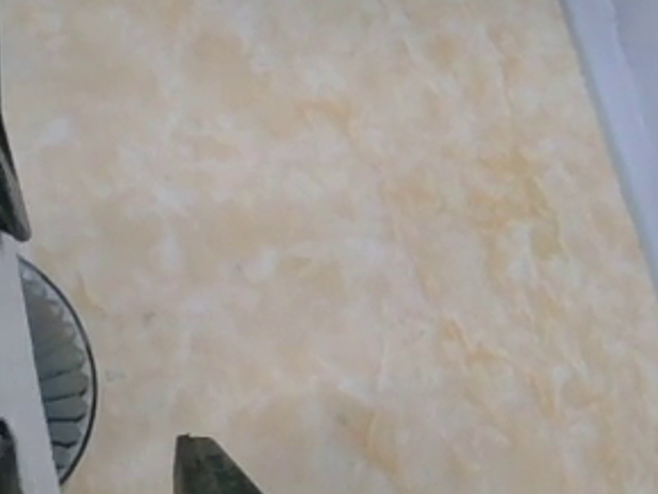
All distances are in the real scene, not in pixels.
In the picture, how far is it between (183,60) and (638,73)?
1.129 ft

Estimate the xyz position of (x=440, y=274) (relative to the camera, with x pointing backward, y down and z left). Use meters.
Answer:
(-0.620, 0.017, -0.063)

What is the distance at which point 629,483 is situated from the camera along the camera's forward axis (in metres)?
0.644

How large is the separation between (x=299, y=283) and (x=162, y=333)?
91 mm

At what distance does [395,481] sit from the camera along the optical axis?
55.6cm

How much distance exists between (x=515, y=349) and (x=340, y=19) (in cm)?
23.2

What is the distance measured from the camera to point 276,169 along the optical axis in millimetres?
583

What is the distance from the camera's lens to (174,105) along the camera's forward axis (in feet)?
1.838

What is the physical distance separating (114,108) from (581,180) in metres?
0.330

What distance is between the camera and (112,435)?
479 millimetres

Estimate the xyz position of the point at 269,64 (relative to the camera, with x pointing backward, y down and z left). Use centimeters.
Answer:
(-60.5, -10.9, 3.8)

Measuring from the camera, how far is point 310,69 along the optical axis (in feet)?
2.032

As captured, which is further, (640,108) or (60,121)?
(640,108)

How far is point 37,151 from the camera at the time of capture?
1.664 ft

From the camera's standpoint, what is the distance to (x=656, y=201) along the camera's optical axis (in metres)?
0.732

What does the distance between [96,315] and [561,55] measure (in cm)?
40.2

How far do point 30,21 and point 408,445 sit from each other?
31.6 centimetres

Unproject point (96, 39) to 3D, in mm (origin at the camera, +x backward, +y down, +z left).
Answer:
(-548, -116, 131)

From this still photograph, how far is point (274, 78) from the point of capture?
0.603m
